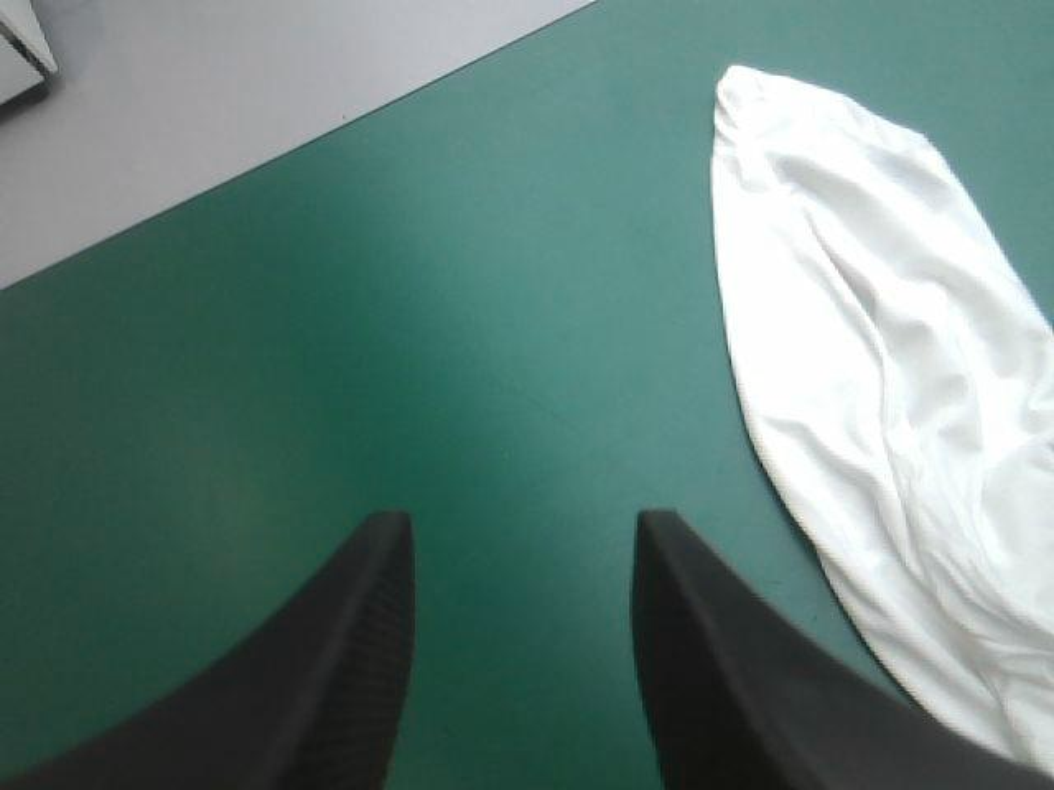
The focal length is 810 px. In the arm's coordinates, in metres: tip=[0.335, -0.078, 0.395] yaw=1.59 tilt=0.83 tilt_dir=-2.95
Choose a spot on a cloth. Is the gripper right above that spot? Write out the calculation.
Cloth: at (891, 344)
Going straight down, the gripper lands at: (653, 692)
Offset right in the picture ≈ 0.146 m
Offset up in the picture ≈ 0.169 m
Picture right, in the arm's axes = (cos(yaw), sin(yaw)) = (cos(1.59), sin(1.59)) = (-0.019, 1.000)
Picture up, in the arm's axes = (-sin(yaw), cos(yaw)) = (-1.000, -0.019)
Move = offset right · picture right + offset up · picture up = 0.146 · (-0.019, 1.000) + 0.169 · (-1.000, -0.019) = (-0.172, 0.143) m
New position = tip + move = (0.335, -0.078) + (-0.172, 0.143) = (0.163, 0.065) m
Distance to move = √((-0.172)² + 0.143²) = 0.224 m
Lined up (within 0.02 m)? 0.224 ≥ 0.02, so no
